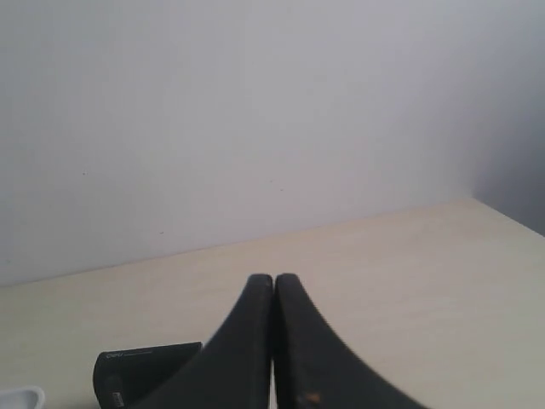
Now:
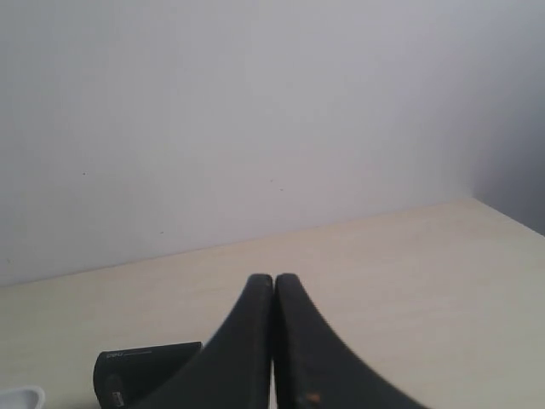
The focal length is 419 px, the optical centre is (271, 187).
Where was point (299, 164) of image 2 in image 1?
[299, 164]
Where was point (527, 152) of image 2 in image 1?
[527, 152]
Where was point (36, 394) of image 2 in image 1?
[36, 394]
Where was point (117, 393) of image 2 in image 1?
[117, 393]
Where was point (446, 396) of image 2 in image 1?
[447, 397]
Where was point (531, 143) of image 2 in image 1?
[531, 144]
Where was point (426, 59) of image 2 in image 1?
[426, 59]
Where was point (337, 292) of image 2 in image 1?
[337, 293]
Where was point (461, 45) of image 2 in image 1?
[461, 46]
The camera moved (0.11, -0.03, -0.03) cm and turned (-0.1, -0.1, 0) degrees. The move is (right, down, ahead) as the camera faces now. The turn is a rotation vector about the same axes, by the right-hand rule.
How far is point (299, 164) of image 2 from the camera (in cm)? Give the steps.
In image 1: (299, 164)
Lens distortion: small
Corrected for the turn = (299, 164) rotated by (0.1, 0.1, 0) degrees = (300, 163)
Parallax in x = 300 - 299 = 1 px, too small to triangulate
Depth ≈ 68.9 cm
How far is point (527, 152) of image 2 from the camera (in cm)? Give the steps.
In image 1: (527, 152)
Lens distortion: small
Corrected for the turn = (527, 152) rotated by (0.1, 0.1, 0) degrees = (528, 151)
Parallax in x = 528 - 527 = 1 px, too small to triangulate
Depth ≈ 72.2 cm
